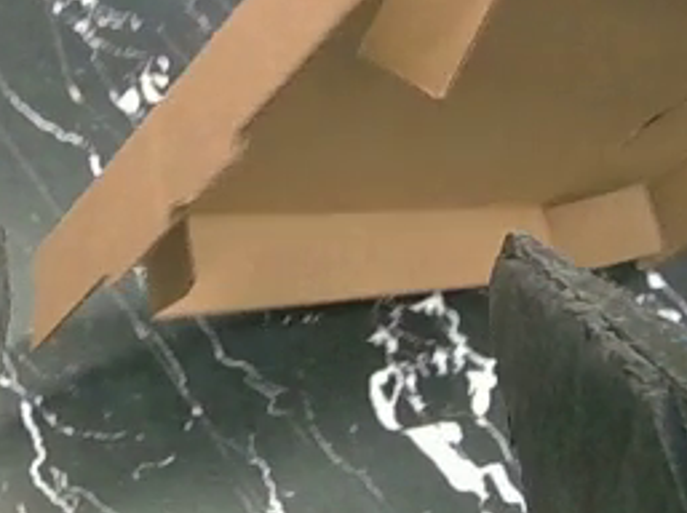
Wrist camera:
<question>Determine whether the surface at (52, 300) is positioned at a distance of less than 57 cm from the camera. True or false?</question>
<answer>True</answer>
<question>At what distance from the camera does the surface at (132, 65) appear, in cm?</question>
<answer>37.1 cm, roughly.</answer>
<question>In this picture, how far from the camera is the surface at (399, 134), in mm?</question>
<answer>Roughly 290 mm from the viewpoint.</answer>
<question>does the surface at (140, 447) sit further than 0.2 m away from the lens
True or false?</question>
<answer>True</answer>
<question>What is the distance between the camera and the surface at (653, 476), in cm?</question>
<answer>Close to 9.4 cm.</answer>
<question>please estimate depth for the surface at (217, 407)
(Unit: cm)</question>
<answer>Close to 32.2 cm.</answer>
